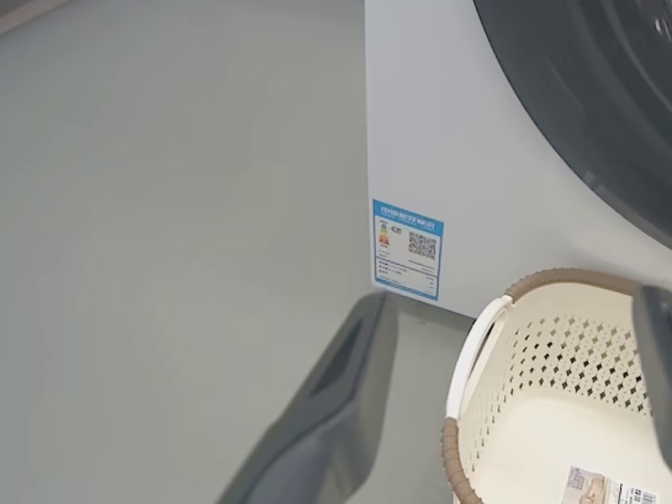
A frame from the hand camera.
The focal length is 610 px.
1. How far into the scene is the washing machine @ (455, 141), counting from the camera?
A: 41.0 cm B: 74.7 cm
A
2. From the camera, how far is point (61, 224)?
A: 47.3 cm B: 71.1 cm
B
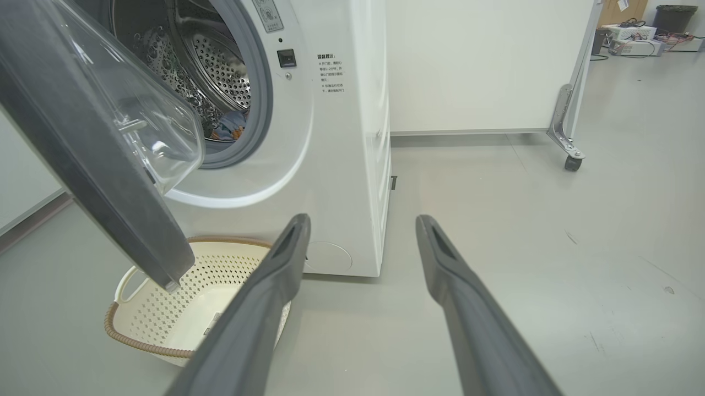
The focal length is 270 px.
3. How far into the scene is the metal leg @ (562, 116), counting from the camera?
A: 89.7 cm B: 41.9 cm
A
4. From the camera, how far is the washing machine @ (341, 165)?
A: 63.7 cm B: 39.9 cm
B
